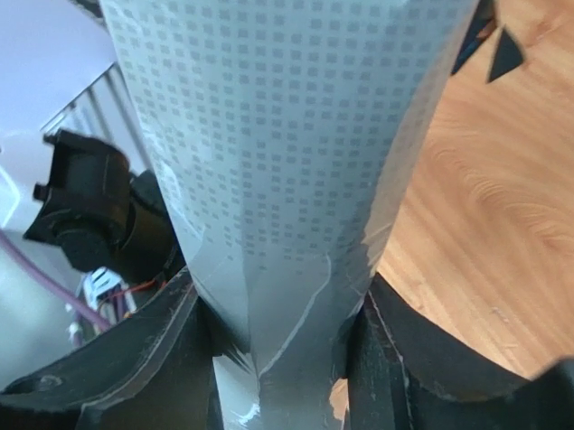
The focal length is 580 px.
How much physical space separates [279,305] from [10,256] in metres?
0.646

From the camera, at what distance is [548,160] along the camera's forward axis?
403 mm

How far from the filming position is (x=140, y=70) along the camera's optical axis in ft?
0.212

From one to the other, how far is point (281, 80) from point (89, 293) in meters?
0.548

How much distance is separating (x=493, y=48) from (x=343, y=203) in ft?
1.433

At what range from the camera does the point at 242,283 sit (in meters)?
0.097

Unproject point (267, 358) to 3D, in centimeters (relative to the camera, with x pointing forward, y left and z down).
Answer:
(11.9, 0.4, 2.9)

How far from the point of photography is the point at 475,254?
399mm

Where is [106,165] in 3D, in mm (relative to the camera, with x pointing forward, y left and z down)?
(445, 139, -38)

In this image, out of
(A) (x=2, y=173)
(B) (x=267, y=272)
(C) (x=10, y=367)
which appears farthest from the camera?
(C) (x=10, y=367)

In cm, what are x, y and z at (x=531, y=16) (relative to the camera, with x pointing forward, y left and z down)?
(46.2, -19.4, -15.8)

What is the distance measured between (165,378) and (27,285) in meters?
0.602

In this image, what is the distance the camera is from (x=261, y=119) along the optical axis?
0.067m

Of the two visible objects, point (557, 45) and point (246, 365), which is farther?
point (557, 45)

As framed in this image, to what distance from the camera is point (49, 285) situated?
1.945 ft

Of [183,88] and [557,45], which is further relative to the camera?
[557,45]

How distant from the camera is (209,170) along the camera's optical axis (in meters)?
0.075

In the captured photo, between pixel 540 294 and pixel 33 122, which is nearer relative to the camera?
pixel 540 294

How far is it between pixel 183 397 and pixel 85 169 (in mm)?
363

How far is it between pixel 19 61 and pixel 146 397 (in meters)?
0.716

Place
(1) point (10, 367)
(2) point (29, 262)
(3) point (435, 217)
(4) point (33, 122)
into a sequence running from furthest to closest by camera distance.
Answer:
(4) point (33, 122), (2) point (29, 262), (1) point (10, 367), (3) point (435, 217)

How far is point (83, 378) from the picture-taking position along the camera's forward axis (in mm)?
75

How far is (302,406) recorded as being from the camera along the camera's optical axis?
13.9 centimetres
